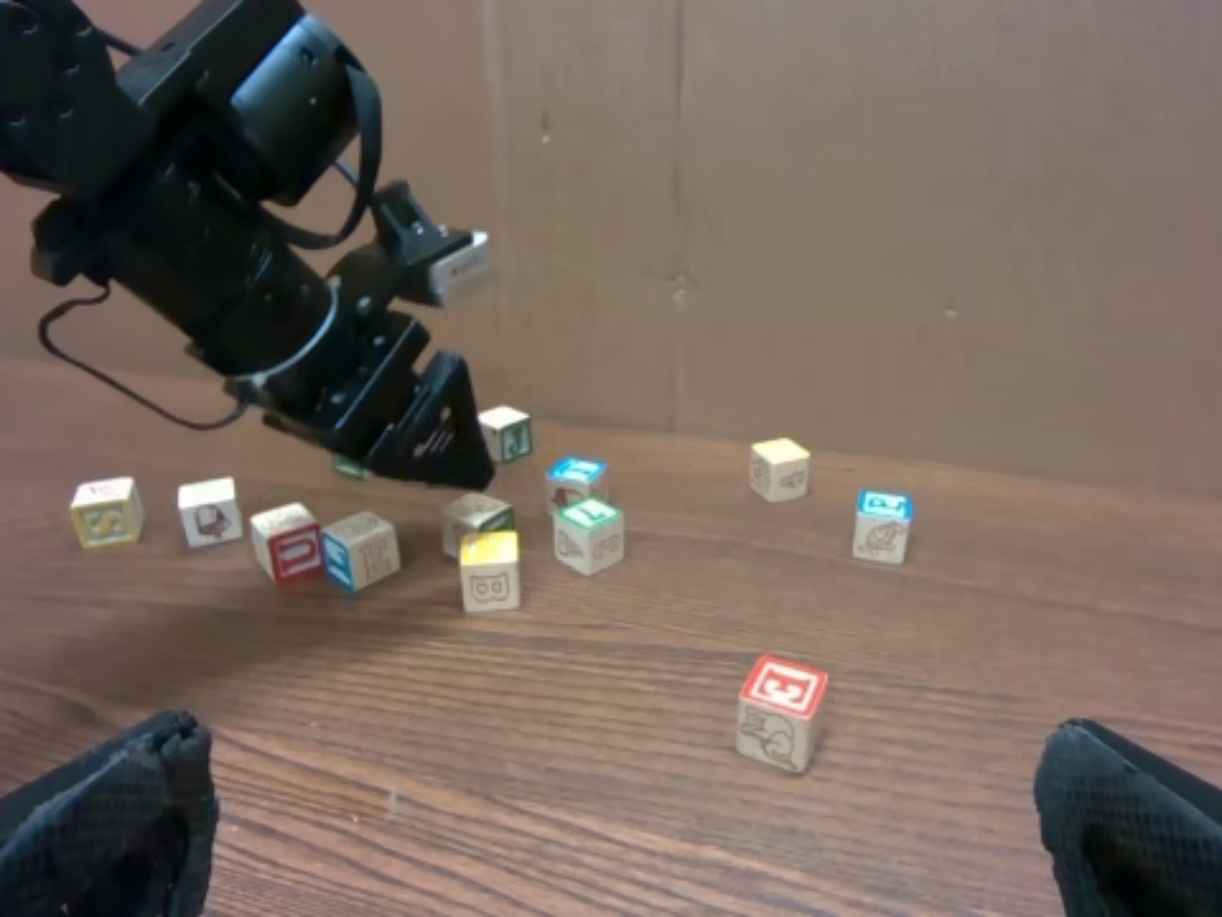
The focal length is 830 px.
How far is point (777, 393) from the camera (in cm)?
62.2
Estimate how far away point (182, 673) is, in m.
0.390
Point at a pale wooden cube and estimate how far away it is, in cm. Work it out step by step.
Pixel: (785, 689)
Endpoints: (766, 762), (791, 663)
Apparent span = sqrt((791 - 766)^2 + (762 - 663)^2) = 102 px
Actual span: about 4.1 cm
Distance from the camera = focal length * actual span / apparent span = 830 * 4.1 / 102 = 33.4 cm
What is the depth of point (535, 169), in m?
0.607
